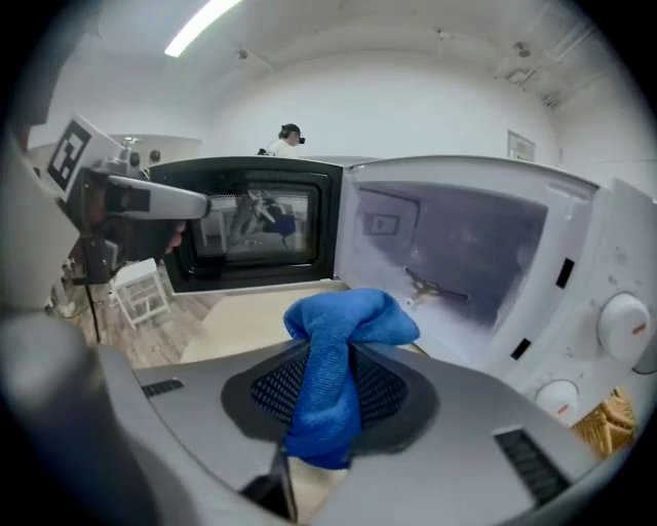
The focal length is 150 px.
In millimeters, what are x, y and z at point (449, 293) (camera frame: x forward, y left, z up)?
(285, -253, -65)

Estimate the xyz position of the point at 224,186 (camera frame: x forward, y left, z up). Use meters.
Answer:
(0.214, 0.180, 0.129)

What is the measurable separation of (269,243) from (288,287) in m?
0.100

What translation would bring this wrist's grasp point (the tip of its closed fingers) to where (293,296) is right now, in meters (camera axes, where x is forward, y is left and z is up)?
(0.205, 0.072, -0.016)

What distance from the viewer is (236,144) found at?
6.733ft

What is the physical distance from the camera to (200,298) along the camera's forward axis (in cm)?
25.4

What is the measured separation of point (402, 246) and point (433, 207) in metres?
0.144

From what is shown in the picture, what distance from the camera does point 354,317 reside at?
10.1cm

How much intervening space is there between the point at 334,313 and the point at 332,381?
1.80 inches

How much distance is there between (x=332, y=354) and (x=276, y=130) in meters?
2.682

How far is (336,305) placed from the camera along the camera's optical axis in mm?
104

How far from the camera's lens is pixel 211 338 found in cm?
18.5

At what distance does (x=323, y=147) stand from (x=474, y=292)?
2.088m

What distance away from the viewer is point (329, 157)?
1702 millimetres

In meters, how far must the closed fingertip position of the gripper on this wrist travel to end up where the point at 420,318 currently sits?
0.181

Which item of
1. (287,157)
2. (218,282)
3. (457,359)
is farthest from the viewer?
(218,282)

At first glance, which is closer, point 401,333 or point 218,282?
point 401,333

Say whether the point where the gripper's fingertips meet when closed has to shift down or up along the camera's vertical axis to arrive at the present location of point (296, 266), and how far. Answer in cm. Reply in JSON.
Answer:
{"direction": "up", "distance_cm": 4.6}

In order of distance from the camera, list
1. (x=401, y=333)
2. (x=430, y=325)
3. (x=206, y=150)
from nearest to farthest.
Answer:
(x=401, y=333) → (x=430, y=325) → (x=206, y=150)

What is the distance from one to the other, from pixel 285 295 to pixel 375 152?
6.077 feet

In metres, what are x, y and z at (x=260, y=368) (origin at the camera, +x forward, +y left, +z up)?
(0.060, 0.033, -0.049)

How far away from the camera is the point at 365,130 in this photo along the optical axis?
142.3 cm

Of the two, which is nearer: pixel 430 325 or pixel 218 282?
pixel 430 325

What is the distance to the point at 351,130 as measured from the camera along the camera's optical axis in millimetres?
1475

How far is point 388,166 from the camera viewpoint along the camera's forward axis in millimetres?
193

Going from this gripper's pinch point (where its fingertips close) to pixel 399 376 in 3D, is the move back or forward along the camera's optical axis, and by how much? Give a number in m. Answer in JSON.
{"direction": "back", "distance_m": 0.049}

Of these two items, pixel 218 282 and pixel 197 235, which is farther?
pixel 218 282
